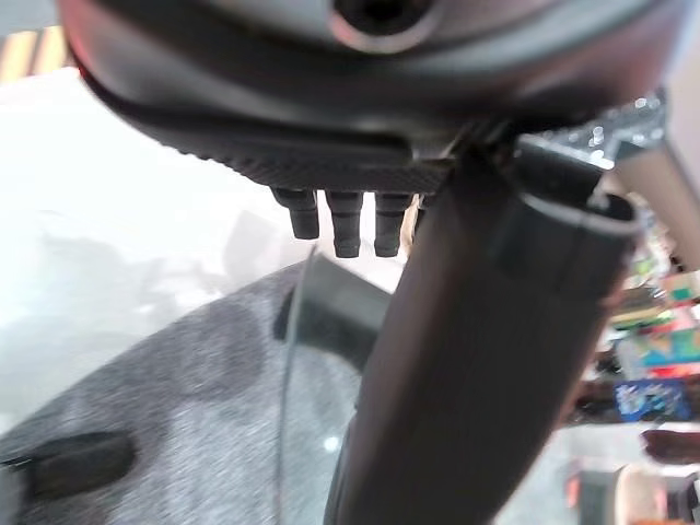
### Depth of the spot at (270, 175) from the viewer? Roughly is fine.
Its depth is about 73 mm.

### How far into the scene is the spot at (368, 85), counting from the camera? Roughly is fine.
The camera is 48 mm from the spot at (368, 85).

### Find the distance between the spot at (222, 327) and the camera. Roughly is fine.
Around 577 mm.

